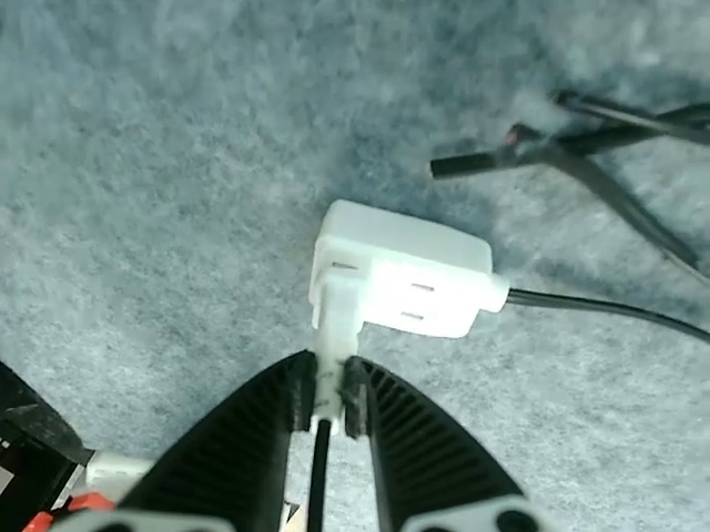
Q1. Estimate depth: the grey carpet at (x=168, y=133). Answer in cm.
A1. 13.9 cm

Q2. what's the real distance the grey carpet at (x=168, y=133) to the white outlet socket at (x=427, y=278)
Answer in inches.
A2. 3.2 in

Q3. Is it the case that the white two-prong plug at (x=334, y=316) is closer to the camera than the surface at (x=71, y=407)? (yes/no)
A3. yes

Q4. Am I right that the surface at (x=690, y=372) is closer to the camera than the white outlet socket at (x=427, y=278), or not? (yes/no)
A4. no

